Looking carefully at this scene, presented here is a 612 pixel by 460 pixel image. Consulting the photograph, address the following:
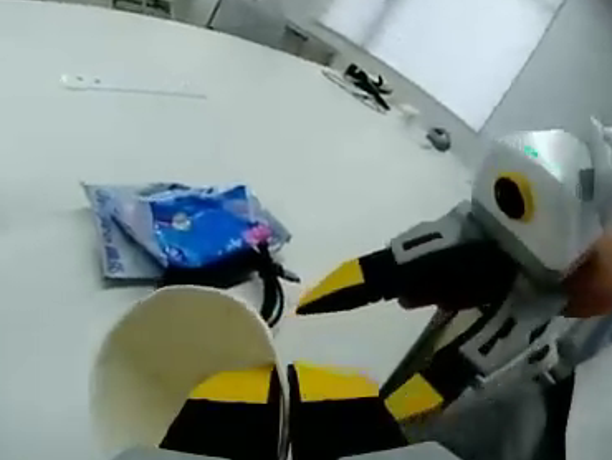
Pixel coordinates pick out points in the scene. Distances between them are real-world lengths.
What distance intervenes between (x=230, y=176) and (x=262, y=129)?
21.0 cm

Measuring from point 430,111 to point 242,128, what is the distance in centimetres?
213.1

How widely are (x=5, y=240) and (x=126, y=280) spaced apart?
121 mm

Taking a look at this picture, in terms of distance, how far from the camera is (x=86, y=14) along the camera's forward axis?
27.53 inches

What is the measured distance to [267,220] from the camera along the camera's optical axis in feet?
1.244

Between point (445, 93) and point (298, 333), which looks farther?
point (445, 93)

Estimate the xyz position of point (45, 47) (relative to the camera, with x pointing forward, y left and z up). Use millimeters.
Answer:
(471, 499, 348)

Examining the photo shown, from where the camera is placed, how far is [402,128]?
1.526 m

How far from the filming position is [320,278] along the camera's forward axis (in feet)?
1.397

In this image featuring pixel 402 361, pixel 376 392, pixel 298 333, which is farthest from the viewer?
pixel 402 361

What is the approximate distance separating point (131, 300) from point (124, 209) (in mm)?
80

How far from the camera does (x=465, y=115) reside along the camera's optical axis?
2.232 m

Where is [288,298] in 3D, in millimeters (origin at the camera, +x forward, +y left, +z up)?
(372, 18, -73)

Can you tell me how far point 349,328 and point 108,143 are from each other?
1.231ft

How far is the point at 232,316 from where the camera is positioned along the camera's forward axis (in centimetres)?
10.8

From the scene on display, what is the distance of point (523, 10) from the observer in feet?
5.857

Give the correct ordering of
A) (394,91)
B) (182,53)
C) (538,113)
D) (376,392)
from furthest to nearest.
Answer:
(394,91) → (538,113) → (182,53) → (376,392)

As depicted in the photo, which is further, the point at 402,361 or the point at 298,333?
the point at 402,361

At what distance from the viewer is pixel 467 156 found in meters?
2.288

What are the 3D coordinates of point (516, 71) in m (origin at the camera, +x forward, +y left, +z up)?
(1.953, -1.490, 1.065)

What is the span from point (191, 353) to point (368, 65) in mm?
2811

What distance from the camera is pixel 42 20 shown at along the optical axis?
0.545m
